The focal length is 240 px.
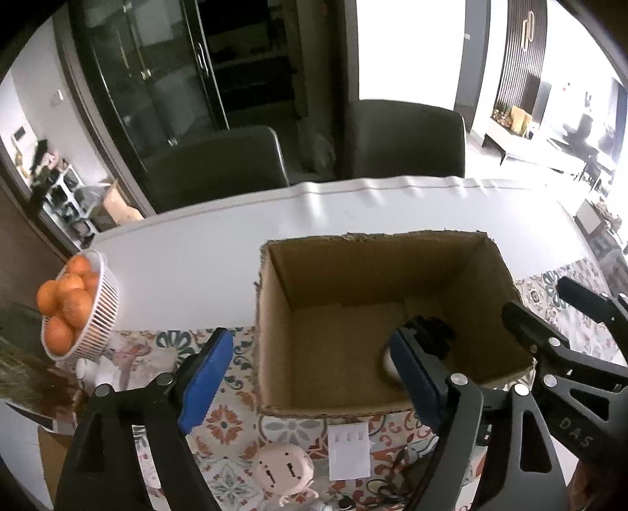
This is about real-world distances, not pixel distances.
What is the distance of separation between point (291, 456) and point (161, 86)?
158.4 centimetres

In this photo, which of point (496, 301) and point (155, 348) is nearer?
point (496, 301)

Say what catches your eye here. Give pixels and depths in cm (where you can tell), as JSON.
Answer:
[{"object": "box", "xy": [353, 271], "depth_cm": 25.5}, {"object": "tabletop", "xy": [220, 235], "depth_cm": 44.0}, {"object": "patterned cloth", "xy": [232, 425], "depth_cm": 25.8}, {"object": "orange basket", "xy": [102, 311]}]

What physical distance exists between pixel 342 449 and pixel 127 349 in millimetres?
330

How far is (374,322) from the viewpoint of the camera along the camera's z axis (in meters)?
0.316

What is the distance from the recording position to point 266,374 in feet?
0.533

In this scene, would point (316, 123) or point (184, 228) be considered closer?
point (184, 228)

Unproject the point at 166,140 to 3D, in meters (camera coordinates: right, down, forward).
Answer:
(-0.906, -0.793, 1.153)

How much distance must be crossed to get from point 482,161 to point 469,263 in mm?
2417

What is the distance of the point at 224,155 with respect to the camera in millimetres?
478

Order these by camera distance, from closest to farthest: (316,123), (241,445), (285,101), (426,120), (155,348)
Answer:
(241,445)
(155,348)
(426,120)
(316,123)
(285,101)

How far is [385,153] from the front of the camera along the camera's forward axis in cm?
60.8

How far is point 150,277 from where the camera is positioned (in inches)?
15.78

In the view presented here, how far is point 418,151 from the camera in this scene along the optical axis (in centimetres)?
59.1

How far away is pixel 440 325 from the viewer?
0.912 ft

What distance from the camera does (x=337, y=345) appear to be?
0.301 m

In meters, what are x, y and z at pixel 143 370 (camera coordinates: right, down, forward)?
(-0.228, 0.139, 0.247)

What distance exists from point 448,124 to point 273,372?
29.65 inches
